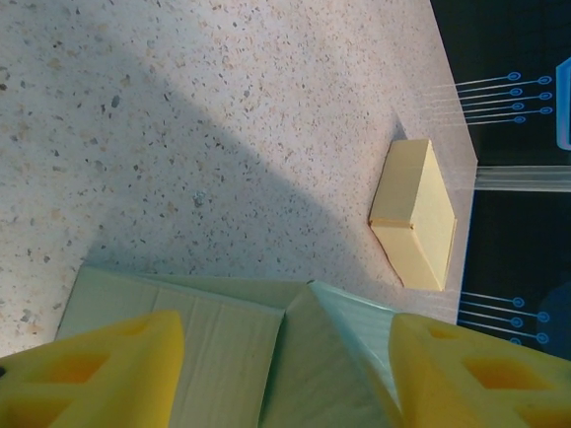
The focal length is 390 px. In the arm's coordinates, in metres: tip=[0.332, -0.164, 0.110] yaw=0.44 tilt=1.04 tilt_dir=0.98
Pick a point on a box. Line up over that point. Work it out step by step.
Box: at (211, 334)
Where the gripper would land: (89, 278)
Error right in the picture ≈ 0.009 m
Error up in the picture ≈ -0.012 m
Picture right, in the arm's axes = (cos(yaw), sin(yaw)) = (cos(0.44), sin(0.44)) = (0.905, 0.426)
Picture up, in the arm's axes = (-sin(yaw), cos(yaw)) = (-0.426, 0.905)
Move = error right × picture right + error up × picture up = 0.009 × (0.905, 0.426) + (-0.012) × (-0.426, 0.905) = (0.013, -0.007) m
Goal = tip + move = (0.332, -0.164) + (0.013, -0.007) = (0.345, -0.171) m
Length of the move = √(0.013² + (-0.007)²) = 0.015 m
Lined up before moving (within 0.02 m)? 0.015 < 0.02, so yes
